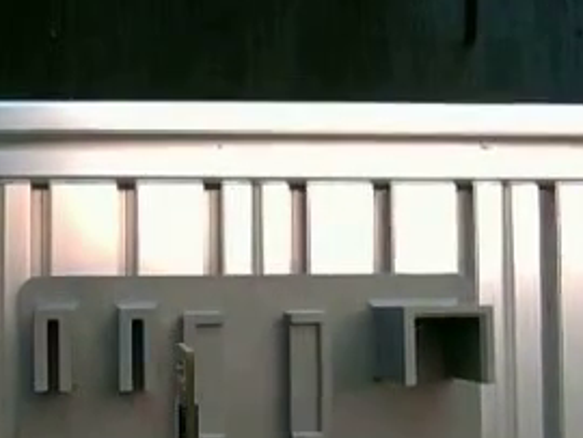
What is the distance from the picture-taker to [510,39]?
1.375 meters

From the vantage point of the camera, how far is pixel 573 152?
0.438m

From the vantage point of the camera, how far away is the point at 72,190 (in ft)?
1.260

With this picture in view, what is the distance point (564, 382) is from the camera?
426mm

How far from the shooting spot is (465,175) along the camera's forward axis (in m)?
0.425

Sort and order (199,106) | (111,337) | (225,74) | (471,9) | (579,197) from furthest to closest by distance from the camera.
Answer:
1. (471,9)
2. (225,74)
3. (579,197)
4. (199,106)
5. (111,337)

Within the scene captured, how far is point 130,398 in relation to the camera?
0.374 metres

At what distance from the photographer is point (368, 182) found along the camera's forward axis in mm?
415

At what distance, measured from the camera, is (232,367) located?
1.262 ft

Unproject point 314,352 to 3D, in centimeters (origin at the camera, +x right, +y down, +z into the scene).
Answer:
(0.9, 5.9, 38.5)

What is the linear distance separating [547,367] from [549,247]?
0.187 feet

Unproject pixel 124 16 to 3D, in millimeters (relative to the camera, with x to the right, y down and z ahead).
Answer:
(-245, -297, 1246)

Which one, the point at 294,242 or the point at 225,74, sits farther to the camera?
the point at 225,74

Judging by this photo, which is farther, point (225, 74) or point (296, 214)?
point (225, 74)

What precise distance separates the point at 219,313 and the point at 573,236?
0.176m

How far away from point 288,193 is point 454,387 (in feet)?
0.384
